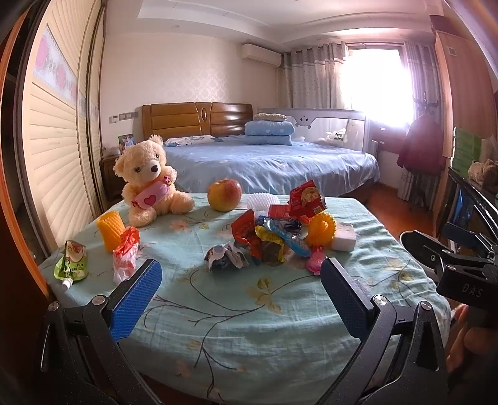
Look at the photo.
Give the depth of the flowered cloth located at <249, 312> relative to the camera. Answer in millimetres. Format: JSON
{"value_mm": 229}

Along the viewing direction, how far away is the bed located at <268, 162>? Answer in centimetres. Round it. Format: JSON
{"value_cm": 82}

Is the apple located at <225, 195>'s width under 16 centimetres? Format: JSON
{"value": true}

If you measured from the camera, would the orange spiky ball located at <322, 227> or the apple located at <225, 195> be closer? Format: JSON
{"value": "orange spiky ball"}

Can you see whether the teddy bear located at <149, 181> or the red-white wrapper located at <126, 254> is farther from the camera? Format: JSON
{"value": "teddy bear"}

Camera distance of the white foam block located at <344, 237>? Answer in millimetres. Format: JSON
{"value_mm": 329}

